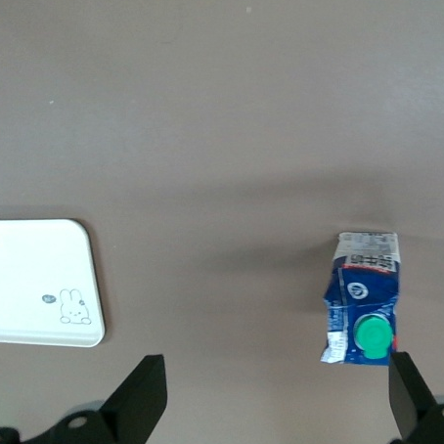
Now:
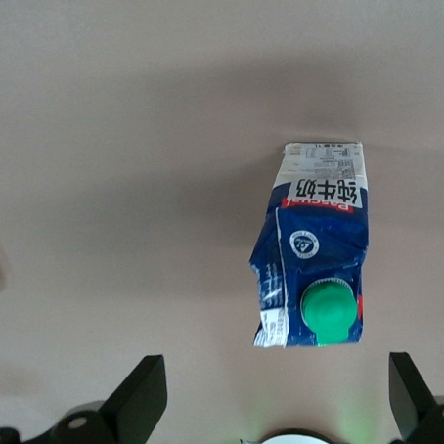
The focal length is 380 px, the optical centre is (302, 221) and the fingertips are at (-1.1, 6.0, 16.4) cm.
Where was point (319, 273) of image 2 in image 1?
[367, 307]
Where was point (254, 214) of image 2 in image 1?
[316, 284]
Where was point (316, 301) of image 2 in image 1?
[364, 327]
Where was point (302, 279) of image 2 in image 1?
[356, 311]
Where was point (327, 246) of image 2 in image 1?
[372, 292]
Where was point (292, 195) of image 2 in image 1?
[348, 262]
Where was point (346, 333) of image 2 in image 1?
[385, 351]
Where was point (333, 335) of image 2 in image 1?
[375, 352]
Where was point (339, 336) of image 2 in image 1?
[380, 353]
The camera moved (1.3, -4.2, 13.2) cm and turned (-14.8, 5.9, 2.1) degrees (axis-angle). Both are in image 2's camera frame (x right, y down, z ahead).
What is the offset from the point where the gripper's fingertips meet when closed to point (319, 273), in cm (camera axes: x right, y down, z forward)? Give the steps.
Match in image 1: (367, 307)
Lens distortion: small
Without the rotation = (367, 307) rotated by (14.8, -5.9, -2.1) degrees = (327, 205)
Disparity in y = 205 - 273 = -68 px
Pixels from centre = 205 - 221 = -16 px
Depth = (focal length · move down - pixels from centre · move ahead) / disparity = (380 · (-4.2) - (-16) · 13.2) / (-68) = (-1596 - (-211.2)) / (-68) = -1384.8 / (-68) = 20.4 cm
Right of the camera = (x - centre x) · depth / focal length = (319 - 302) · 20.4 / 380 = 0.9 cm
Down from the camera = (y - centre y) · depth / focal length = (273 - 221) · 20.4 / 380 = 2.8 cm
From the fingertips = (right, down, depth) - fingertips = (0.9, 2.8, 20.4) - (-1.1, 6.0, 16.4) = (2.0, -3.2, 4.0) cm
Would closing now pinch that exact spot? no
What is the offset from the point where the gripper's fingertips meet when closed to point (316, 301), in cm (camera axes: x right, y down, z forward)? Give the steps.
Match in image 1: (364, 327)
Lens distortion: small
Without the rotation = (364, 327) rotated by (14.8, -5.9, -2.1) degrees = (325, 224)
Disparity in y = 224 - 301 = -77 px
Pixels from centre = 224 - 221 = 3 px
Depth = (focal length · move down - pixels from centre · move ahead) / disparity = (380 · (-4.2) - 3 · 13.2) / (-77) = (-1596 - 39.6) / (-77) = -1635.6 / (-77) = 21.2 cm
Right of the camera = (x - centre x) · depth / focal length = (316 - 302) · 21.2 / 380 = 0.8 cm
Down from the camera = (y - centre y) · depth / focal length = (301 - 221) · 21.2 / 380 = 4.5 cm
From the fingertips = (right, down, depth) - fingertips = (0.8, 4.5, 21.2) - (-1.1, 6.0, 16.4) = (1.9, -1.5, 4.8) cm
Would closing now pinch that exact spot? no
